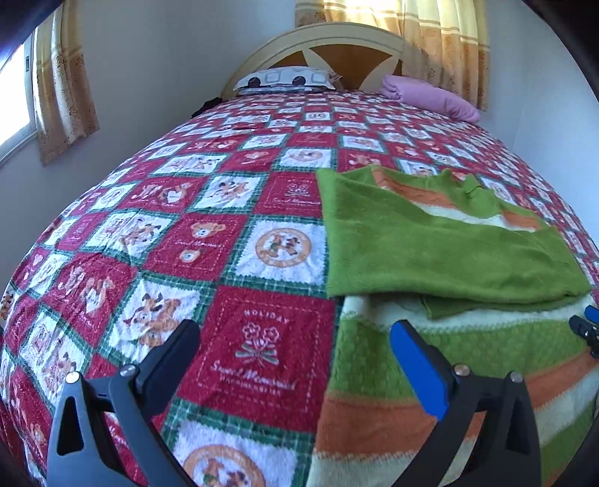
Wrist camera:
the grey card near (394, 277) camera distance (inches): grey card not visible
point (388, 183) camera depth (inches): 9.8
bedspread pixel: (157, 232)
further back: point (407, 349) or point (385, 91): point (385, 91)
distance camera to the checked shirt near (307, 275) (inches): can't see any checked shirt
